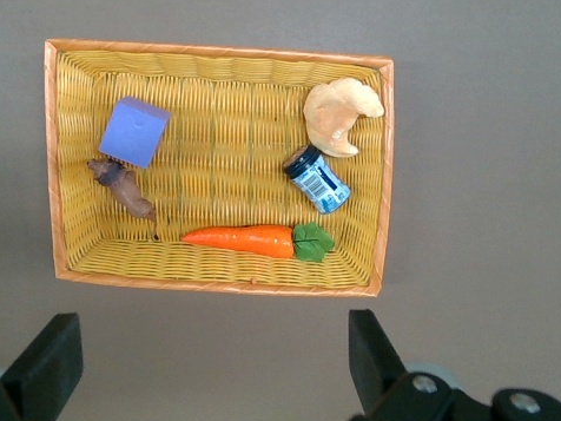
To put the purple block at x=138, y=123 dead centre, is aiming the camera a bit more to the left the correct fix? yes
To bring the carrot at x=271, y=241 toward the purple block at x=138, y=123, should the gripper drag it leftward in the image? yes
